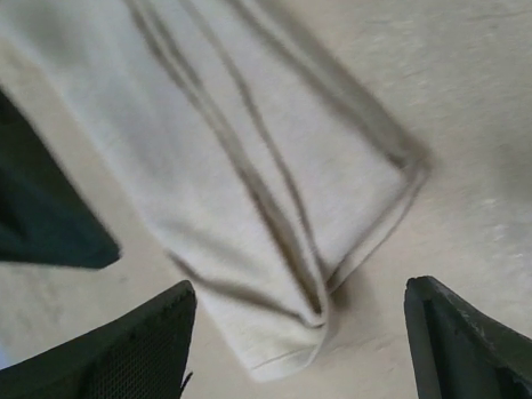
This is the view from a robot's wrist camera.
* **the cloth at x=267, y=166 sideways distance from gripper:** left by 1 inch
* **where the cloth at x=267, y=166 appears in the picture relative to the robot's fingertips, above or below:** above
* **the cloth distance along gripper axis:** 4 inches
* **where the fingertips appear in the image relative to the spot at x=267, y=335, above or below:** above
